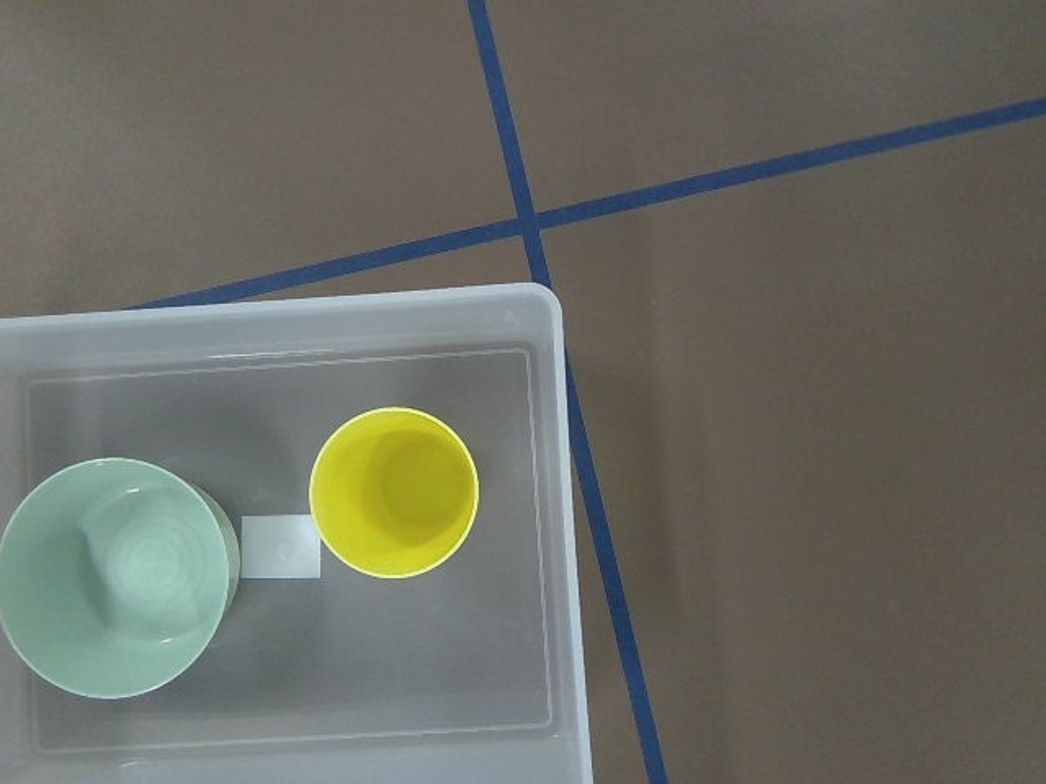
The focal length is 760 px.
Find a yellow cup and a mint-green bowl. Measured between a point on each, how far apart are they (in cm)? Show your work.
Yellow cup: at (394, 485), depth ≈ 41.9 cm
Mint-green bowl: at (118, 556), depth ≈ 42.0 cm
Difference in the image plane ≈ 15.8 cm
Depth difference = 42.0 - 41.9 = 0.1 cm
Total distance = √(difference in the image plane² + depth difference²) = √(15.8² + 0.1²) = 15.8 cm
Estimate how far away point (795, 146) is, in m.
0.432
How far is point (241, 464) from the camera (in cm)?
42.7
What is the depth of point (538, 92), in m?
0.438
